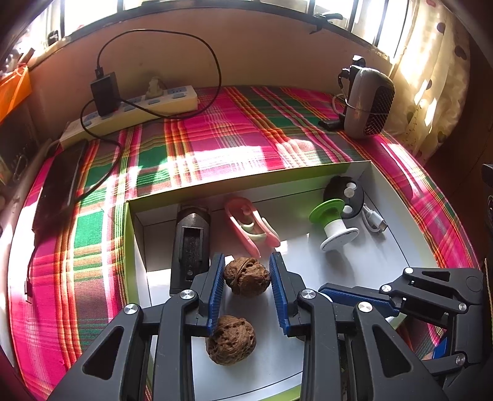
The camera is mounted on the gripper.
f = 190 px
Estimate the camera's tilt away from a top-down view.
39 degrees
